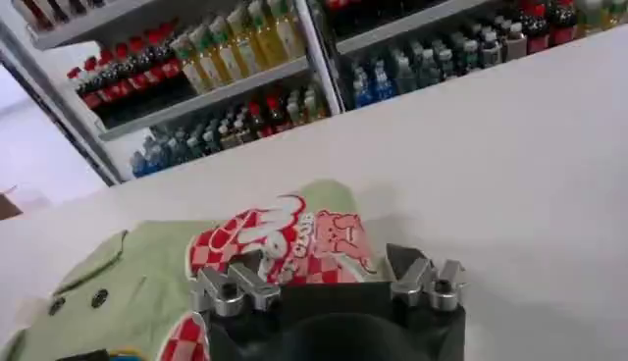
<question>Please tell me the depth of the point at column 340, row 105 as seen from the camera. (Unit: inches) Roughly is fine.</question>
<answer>~42 inches.</answer>
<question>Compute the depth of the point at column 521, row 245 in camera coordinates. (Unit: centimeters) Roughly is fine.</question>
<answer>~20 centimeters.</answer>
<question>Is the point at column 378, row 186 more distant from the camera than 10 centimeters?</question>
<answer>Yes.</answer>
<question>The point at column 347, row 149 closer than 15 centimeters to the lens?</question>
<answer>No.</answer>
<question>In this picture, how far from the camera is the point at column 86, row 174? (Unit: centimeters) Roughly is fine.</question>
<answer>~219 centimeters.</answer>
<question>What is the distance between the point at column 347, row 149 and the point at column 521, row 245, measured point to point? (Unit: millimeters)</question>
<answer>~209 millimeters.</answer>
